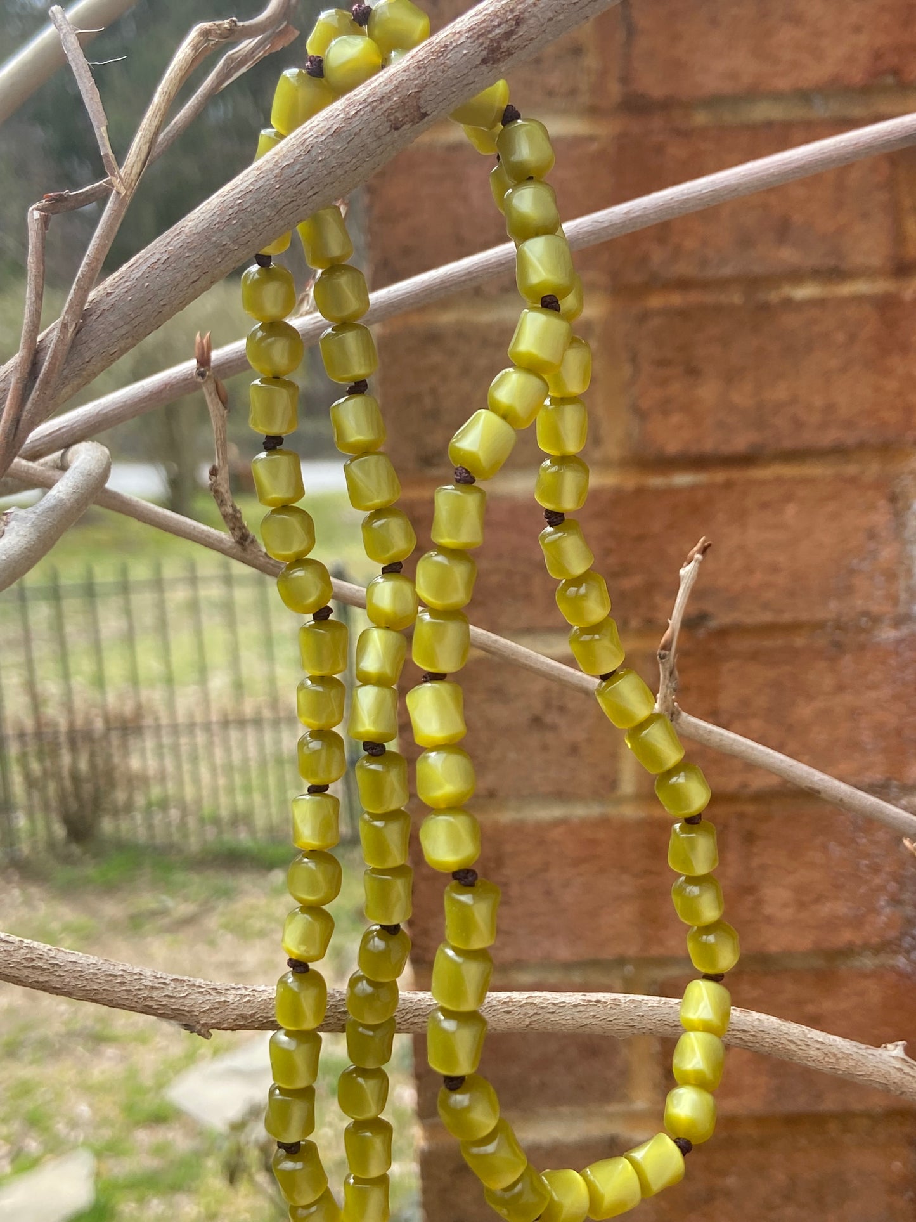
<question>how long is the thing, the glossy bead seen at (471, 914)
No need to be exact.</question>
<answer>1cm</answer>
